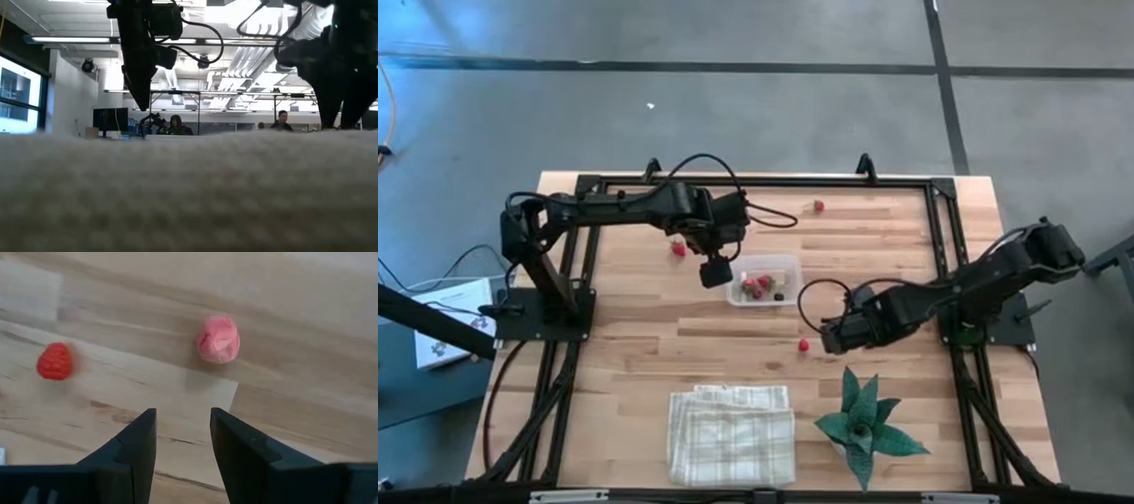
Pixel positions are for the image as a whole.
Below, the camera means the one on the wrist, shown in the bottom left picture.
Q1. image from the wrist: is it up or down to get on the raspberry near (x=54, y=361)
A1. up

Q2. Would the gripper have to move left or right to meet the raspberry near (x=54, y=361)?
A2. left

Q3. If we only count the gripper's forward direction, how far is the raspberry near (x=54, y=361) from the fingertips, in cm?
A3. about 5.8 cm

